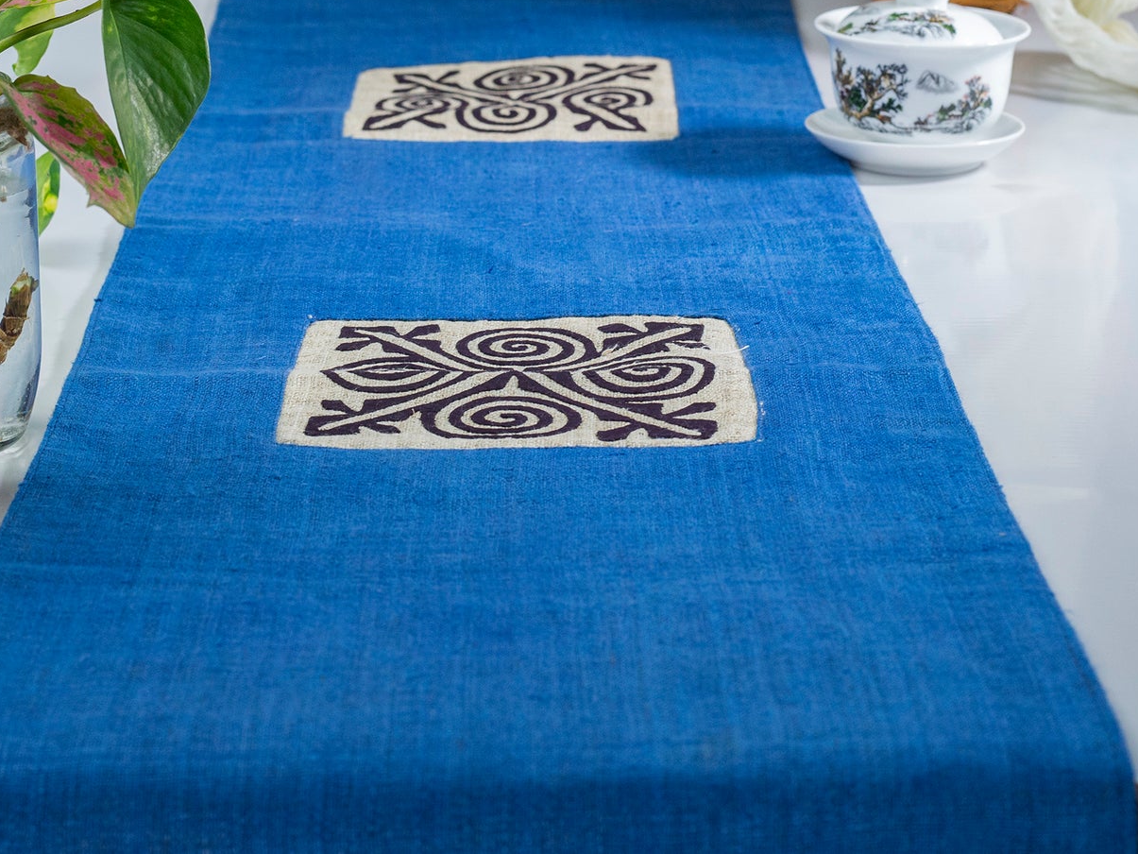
Checking: how far is the gaiwan lid at 919,13 from the porcelain saucer at 912,147?
approx 67 mm

What distance is the gaiwan lid from the camera at?
Its depth is about 1246 mm.

Who's closer to the camera, the porcelain saucer or pixel 259,623?
Pixel 259,623 is in front.

From where this photo was taken, how far away is pixel 390,409?
Its depth is about 999 mm.

